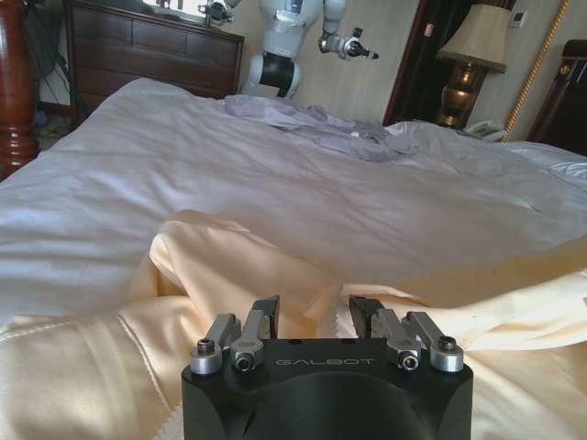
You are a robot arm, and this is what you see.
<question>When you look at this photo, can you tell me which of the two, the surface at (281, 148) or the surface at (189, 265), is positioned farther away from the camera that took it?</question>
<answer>surface at (281, 148)</answer>
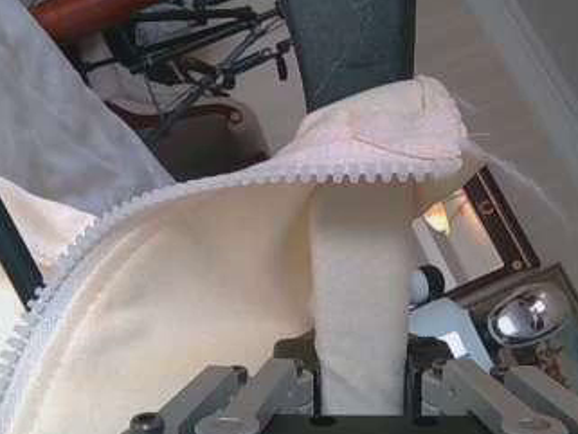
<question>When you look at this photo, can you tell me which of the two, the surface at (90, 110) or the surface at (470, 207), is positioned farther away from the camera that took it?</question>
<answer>surface at (470, 207)</answer>
